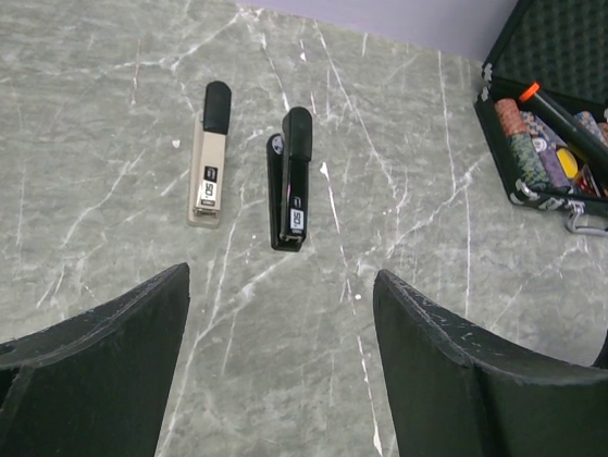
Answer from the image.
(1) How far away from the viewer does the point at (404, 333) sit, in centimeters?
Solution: ~10.7 centimeters
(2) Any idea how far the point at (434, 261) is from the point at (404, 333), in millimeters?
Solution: ~434 millimeters
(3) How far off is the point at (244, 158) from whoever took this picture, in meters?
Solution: ~0.487 meters
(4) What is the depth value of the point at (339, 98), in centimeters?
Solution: ~59.6 centimeters
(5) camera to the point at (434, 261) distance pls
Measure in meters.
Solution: ~0.520 meters
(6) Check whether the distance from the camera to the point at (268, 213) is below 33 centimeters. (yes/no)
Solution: no
